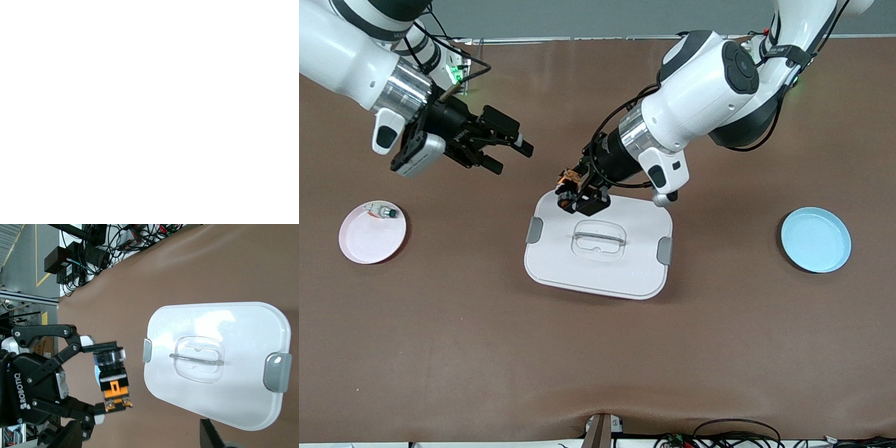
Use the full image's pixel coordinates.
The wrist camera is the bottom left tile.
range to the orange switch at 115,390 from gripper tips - 2in
